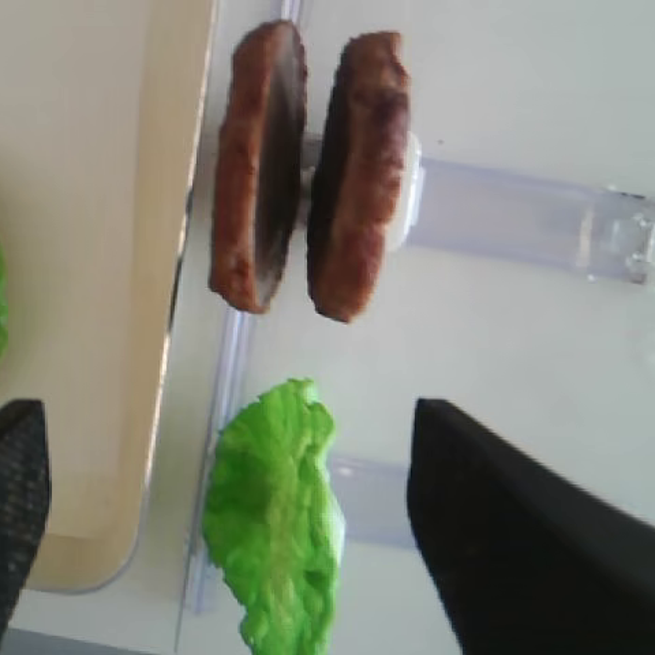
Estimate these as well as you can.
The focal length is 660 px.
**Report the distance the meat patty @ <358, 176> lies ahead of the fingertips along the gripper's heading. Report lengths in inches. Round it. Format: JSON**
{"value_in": 3}

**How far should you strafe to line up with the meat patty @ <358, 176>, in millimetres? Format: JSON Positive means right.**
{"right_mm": 34}

